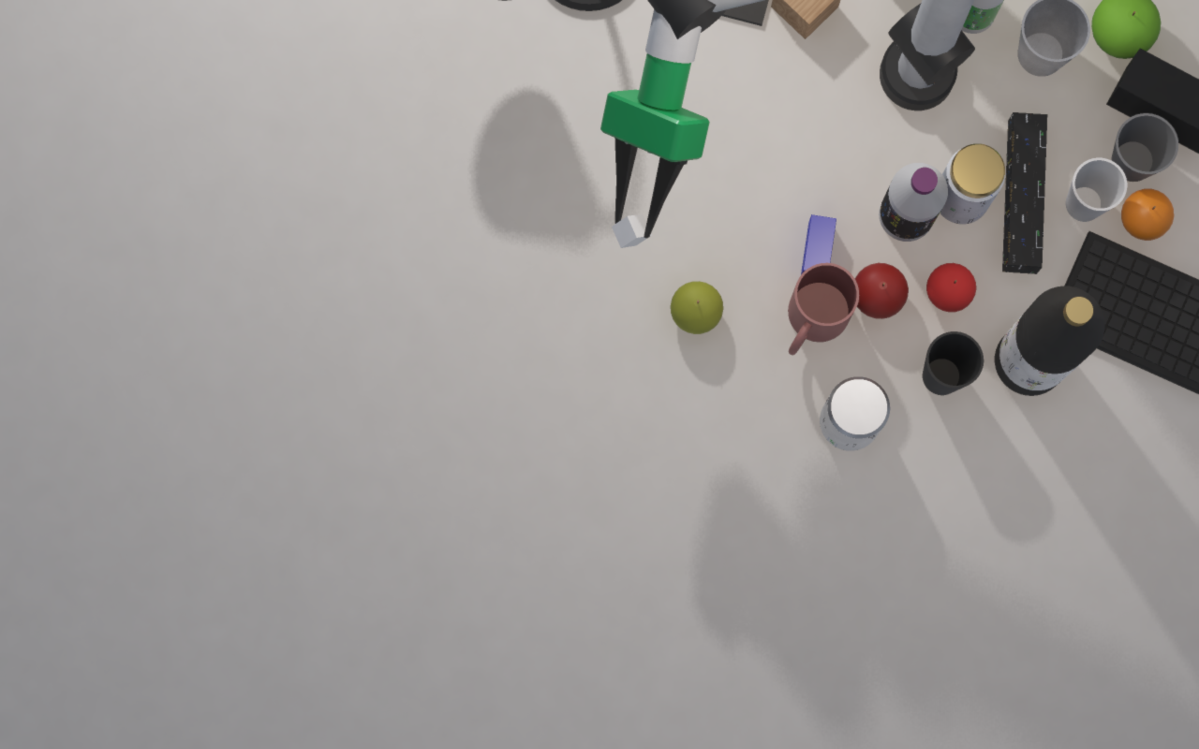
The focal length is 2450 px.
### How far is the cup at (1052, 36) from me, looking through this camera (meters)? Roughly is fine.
3.1

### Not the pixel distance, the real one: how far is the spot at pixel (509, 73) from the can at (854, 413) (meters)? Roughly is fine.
0.6

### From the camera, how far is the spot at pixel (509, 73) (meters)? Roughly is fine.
3.1

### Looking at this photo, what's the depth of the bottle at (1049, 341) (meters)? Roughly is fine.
2.7

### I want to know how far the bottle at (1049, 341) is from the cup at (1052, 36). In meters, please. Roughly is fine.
0.5

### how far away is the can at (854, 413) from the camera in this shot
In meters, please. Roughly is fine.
2.9

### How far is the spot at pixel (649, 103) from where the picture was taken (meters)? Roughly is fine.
2.7

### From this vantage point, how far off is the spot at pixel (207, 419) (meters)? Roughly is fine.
3.0

